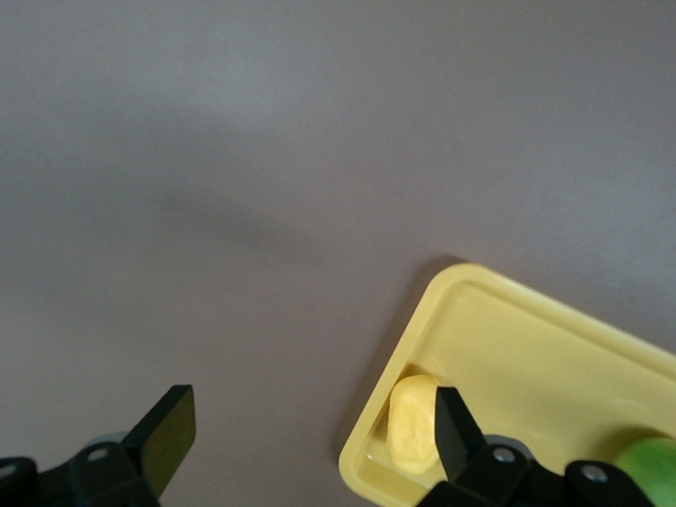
The sideways and vertical offset from the gripper's axis to the potato at pixel 412,446 is 3.1 in to the right and 5.4 in down.
Along the camera's viewing axis, the potato at pixel 412,446 is 15.3 in out.
